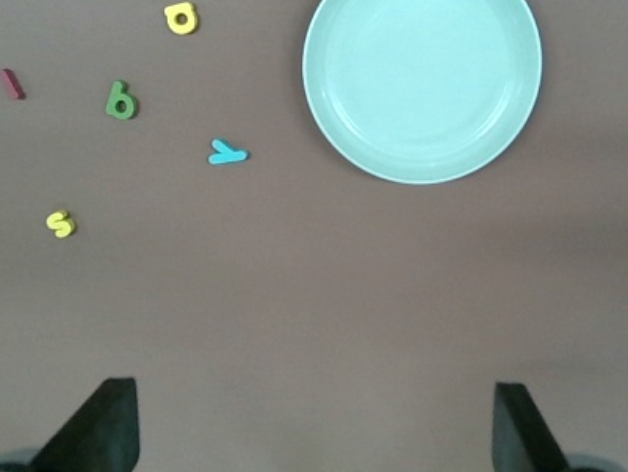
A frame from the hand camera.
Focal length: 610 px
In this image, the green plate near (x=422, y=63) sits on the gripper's right.
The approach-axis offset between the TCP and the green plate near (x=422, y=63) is 37.6 cm.
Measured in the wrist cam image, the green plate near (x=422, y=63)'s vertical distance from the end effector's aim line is 11.3 cm up.
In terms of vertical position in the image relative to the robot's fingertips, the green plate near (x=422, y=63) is further up.
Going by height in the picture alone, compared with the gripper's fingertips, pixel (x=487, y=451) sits lower.
